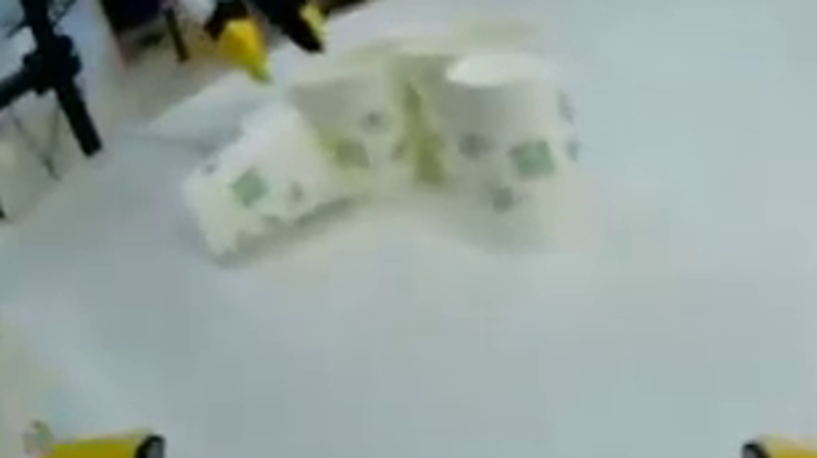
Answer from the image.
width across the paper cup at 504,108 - 60 millimetres
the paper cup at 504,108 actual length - 87 millimetres
